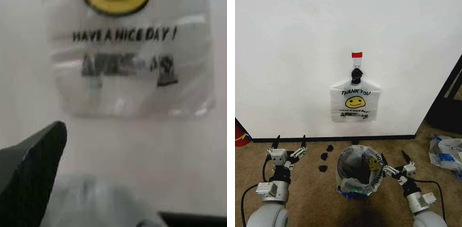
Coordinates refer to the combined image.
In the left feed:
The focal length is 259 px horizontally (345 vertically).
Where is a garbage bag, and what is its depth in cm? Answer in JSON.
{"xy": [129, 36], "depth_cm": 44.7}
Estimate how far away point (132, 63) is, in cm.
46.4
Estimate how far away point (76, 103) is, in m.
0.53
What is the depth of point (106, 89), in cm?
49.8
